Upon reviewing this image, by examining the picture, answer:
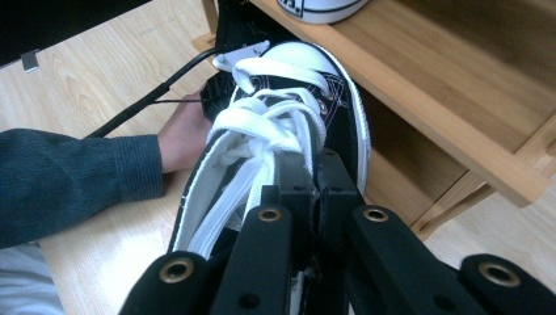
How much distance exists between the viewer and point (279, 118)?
5.12 inches

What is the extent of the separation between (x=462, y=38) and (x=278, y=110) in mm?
185

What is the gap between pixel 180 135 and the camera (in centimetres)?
32.9

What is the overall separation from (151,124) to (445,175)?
41.0cm

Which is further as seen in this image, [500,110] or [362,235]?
[500,110]

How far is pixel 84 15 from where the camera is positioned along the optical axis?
0.61 metres

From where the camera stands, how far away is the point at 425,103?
0.606 feet

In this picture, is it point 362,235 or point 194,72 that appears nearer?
point 362,235

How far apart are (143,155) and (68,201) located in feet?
0.29

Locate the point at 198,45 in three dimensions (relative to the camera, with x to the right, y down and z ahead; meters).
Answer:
(-0.135, -0.192, 0.489)

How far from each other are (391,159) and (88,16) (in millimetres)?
678

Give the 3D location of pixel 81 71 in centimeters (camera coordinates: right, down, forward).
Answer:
(-33.3, -14.5, 48.1)

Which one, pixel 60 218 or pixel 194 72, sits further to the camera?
pixel 194 72

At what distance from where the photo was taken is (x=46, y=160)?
0.28 m

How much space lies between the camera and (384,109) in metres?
0.41

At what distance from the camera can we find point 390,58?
21.1 centimetres

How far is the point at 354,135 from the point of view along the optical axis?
13.7 cm
